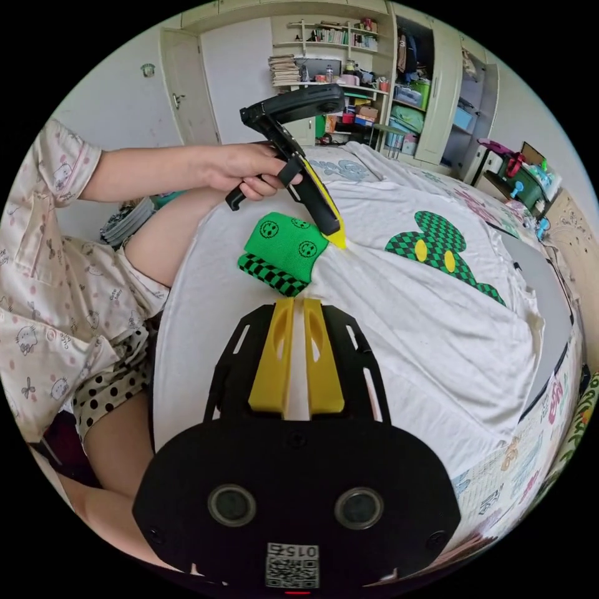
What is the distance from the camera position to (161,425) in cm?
15.0

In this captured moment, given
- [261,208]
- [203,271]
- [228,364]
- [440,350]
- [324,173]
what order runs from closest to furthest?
1. [228,364]
2. [440,350]
3. [203,271]
4. [261,208]
5. [324,173]

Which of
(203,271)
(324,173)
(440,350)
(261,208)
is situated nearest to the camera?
(440,350)

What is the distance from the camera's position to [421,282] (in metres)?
0.231

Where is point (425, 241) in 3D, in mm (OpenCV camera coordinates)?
(264, -126, 289)

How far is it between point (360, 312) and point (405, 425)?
15.3cm

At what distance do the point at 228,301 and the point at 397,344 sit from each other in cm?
22.9

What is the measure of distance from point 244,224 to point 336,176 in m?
0.351

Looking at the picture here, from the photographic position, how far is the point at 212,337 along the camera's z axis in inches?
8.00

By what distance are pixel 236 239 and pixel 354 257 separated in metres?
0.211

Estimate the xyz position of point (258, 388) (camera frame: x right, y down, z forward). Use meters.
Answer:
(-0.015, 0.034, 0.065)

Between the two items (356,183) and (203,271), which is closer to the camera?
(203,271)

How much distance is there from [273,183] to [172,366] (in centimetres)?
27.7

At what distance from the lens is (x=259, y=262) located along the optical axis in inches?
9.43

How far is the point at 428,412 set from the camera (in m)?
0.155

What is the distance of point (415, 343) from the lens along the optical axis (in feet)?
0.631

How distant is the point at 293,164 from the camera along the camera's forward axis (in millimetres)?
169

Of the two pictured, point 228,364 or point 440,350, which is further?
point 440,350

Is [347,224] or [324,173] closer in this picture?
[347,224]

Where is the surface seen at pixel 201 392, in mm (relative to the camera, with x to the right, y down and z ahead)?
(-111, 103, 170)

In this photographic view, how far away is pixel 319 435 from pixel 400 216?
431 millimetres

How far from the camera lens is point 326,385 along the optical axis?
0.217 feet

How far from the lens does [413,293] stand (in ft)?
0.728
